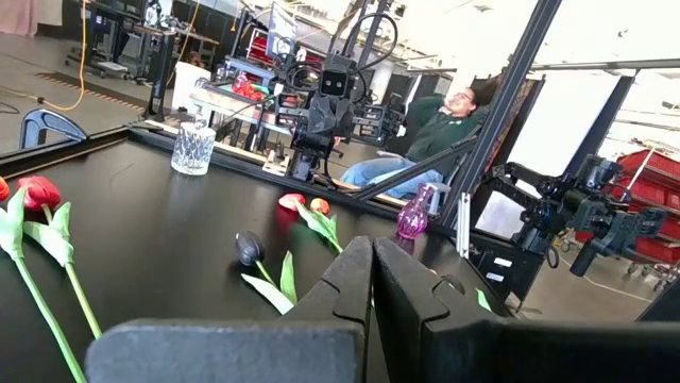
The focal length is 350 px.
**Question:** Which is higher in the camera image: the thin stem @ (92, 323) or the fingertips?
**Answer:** In the camera image, the fingertips appear higher than the thin stem @ (92, 323).

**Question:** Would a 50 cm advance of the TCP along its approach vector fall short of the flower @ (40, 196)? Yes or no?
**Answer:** no

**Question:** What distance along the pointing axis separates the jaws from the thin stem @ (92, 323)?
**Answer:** Roughly 12.3 cm.

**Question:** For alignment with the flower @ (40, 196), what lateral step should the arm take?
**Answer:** 34.6 cm left or so.

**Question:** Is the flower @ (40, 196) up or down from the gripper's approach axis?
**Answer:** Move down.

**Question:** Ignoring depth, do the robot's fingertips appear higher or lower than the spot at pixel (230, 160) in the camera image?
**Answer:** In the camera image, the robot's fingertips appear lower than the spot at pixel (230, 160).

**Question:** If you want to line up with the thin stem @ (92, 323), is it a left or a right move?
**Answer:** Should be left.

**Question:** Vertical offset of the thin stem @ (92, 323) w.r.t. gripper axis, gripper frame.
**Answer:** 13.4 cm down in the wrist view.

